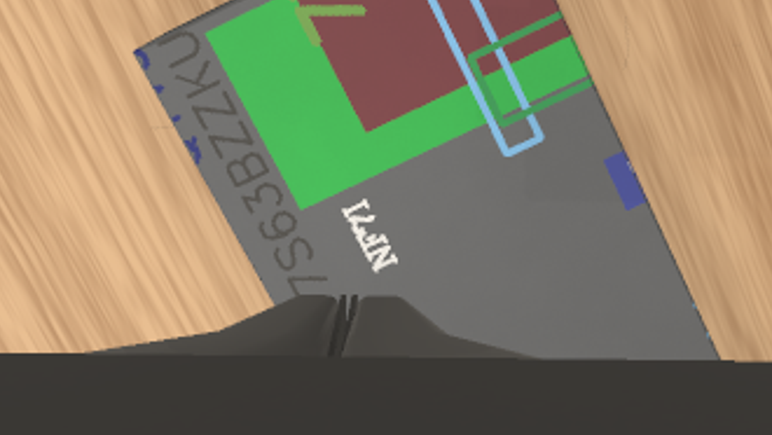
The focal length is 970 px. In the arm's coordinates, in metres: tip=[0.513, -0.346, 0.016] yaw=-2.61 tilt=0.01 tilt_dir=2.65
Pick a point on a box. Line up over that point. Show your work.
Box: pixel (429, 141)
Where the gripper would land: (383, 130)
Gap right in the picture ≈ 0.012 m
Gap up in the picture ≈ -0.003 m
Picture right, in the arm's axes = (cos(yaw), sin(yaw)) = (cos(-2.61), sin(-2.61)) = (-0.862, -0.507)
Picture up, in the arm's axes = (-sin(yaw), cos(yaw)) = (0.507, -0.862)
Move = gap right × picture right + gap up × picture up = 0.012 × (-0.862, -0.507) + (-0.003) × (0.507, -0.862) = (-0.012, -0.003) m
New position = tip + move = (0.513, -0.346) + (-0.012, -0.003) = (0.501, -0.349) m
Distance to move = √((-0.012)² + (-0.003)²) = 0.012 m
Lined up already (within 0.02 m)? 0.012 < 0.02, so yes
